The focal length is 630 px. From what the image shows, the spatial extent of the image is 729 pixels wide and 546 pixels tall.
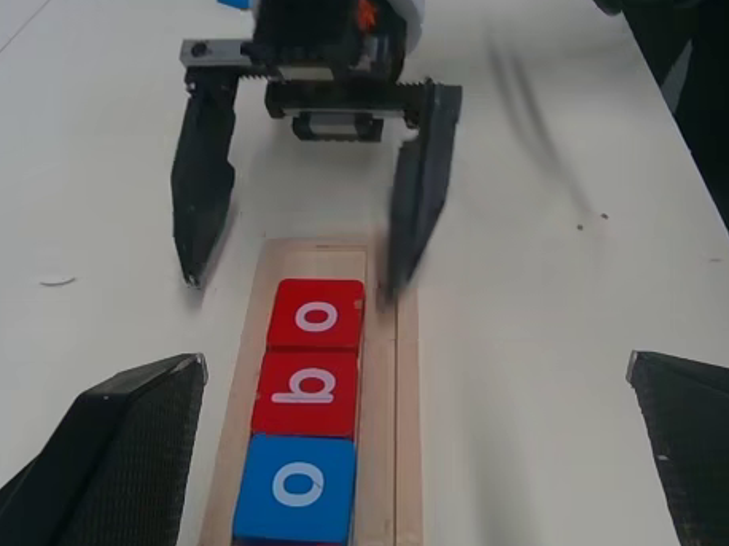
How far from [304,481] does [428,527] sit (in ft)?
0.12

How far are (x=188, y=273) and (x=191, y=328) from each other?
0.065ft

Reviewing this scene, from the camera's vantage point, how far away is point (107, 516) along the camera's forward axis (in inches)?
2.62

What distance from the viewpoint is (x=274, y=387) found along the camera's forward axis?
17.8 centimetres

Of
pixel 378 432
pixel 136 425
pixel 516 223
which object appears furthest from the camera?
pixel 516 223

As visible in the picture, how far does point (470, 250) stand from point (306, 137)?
0.08 meters

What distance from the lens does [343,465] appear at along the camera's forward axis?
0.16 meters

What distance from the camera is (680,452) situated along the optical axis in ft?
0.28

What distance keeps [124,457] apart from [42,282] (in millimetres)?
190

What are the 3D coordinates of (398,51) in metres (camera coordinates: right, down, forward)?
(0.012, -0.076, 0.222)

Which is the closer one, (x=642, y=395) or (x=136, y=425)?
(x=136, y=425)

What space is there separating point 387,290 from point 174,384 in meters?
0.14

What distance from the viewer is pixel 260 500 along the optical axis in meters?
0.15

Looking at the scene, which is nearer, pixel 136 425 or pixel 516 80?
pixel 136 425

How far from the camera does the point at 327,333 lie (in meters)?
0.19

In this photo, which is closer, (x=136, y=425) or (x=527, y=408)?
(x=136, y=425)

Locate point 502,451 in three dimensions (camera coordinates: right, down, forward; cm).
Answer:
(4.2, 5.4, 18.6)

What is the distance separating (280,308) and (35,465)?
134 mm

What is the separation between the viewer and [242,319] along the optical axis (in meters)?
0.22

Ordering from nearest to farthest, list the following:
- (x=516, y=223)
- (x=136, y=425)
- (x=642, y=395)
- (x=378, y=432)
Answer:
(x=136, y=425), (x=642, y=395), (x=378, y=432), (x=516, y=223)

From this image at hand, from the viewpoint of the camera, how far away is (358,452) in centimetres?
18.0

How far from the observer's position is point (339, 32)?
0.637 feet

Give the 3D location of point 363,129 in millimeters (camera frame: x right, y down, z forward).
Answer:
(0, -56, 252)
